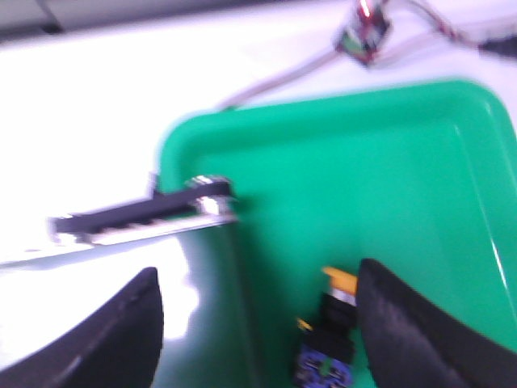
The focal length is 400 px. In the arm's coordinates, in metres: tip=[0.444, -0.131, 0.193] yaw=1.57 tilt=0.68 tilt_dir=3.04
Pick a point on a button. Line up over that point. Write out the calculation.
Button: at (330, 343)
Spot straight below the gripper: (249, 303)
Error right in the picture ≈ 0.053 m
Error up in the picture ≈ -0.024 m
Picture right, in the arm's axes = (cos(yaw), sin(yaw)) = (cos(1.57), sin(1.57)) = (0.001, 1.000)
Picture up, in the arm's axes = (-sin(yaw), cos(yaw)) = (-1.000, 0.001)
Move = error right * picture right + error up * picture up = 0.053 * (0.001, 1.000) + (-0.024) * (-1.000, 0.001) = (0.024, 0.053) m
Goal = tip + move = (0.444, -0.131) + (0.024, 0.053) = (0.468, -0.078) m
Length of the move = sqrt(0.024^2 + 0.053^2) = 0.058 m
Lined up already (within 0.02 m)? 0.058 >= 0.02, so no
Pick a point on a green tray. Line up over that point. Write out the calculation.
Green tray: at (323, 112)
Spot straight below the gripper: (249, 303)
Error right in the picture ≈ 0.057 m
Error up in the picture ≈ 0.134 m
Picture right, in the arm's axes = (cos(yaw), sin(yaw)) = (cos(1.57), sin(1.57)) = (0.001, 1.000)
Picture up, in the arm's axes = (-sin(yaw), cos(yaw)) = (-1.000, 0.001)
Move = error right * picture right + error up * picture up = 0.057 * (0.001, 1.000) + 0.134 * (-1.000, 0.001) = (-0.134, 0.057) m
Goal = tip + move = (0.444, -0.131) + (-0.134, 0.057) = (0.310, -0.074) m
Length of the move = sqrt((-0.134)^2 + 0.057^2) = 0.146 m
Lined up already (within 0.02 m)? 0.146 >= 0.02, so no
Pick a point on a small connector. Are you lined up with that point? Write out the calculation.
Small connector: at (363, 32)
Spot straight below the gripper: (249, 303)
Error right in the picture ≈ 0.100 m
Error up in the picture ≈ 0.215 m
Picture right, in the arm's axes = (cos(yaw), sin(yaw)) = (cos(1.57), sin(1.57)) = (0.001, 1.000)
Picture up, in the arm's axes = (-sin(yaw), cos(yaw)) = (-1.000, 0.001)
Move = error right * picture right + error up * picture up = 0.100 * (0.001, 1.000) + 0.215 * (-1.000, 0.001) = (-0.215, 0.100) m
Goal = tip + move = (0.444, -0.131) + (-0.215, 0.100) = (0.229, -0.031) m
Length of the move = sqrt((-0.215)^2 + 0.100^2) = 0.237 m
Lined up (within 0.02 m)? 0.237 >= 0.02, so no
